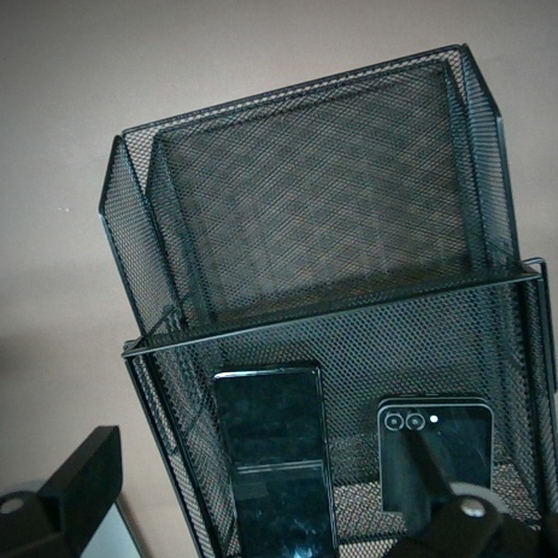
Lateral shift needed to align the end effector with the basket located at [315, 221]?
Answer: Right by 0.032 m
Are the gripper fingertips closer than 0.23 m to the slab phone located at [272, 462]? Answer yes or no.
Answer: Yes
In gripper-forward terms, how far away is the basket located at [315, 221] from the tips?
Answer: 0.251 m
